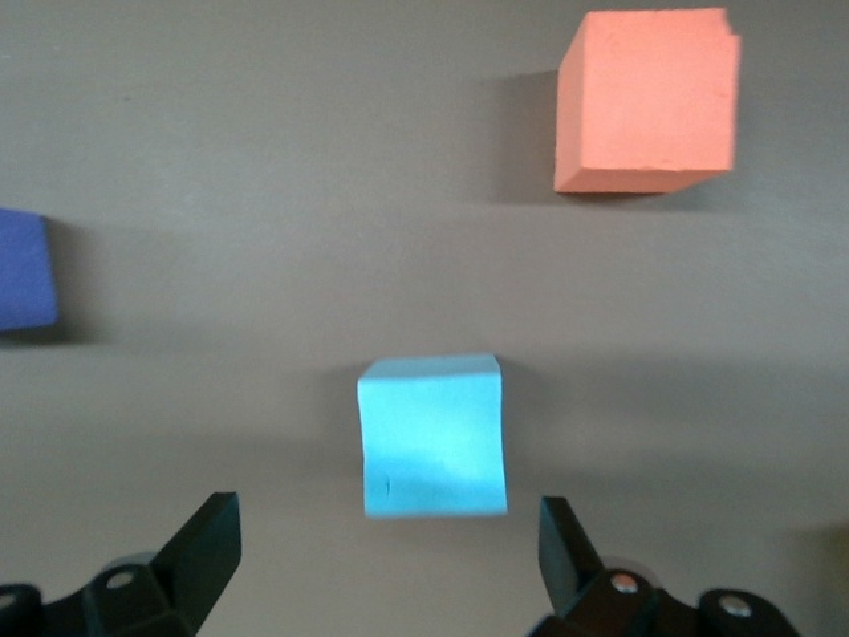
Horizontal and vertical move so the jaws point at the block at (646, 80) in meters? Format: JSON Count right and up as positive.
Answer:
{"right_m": 0.099, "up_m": 0.151}
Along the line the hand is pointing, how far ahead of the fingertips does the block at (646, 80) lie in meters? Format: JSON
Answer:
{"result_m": 0.058}
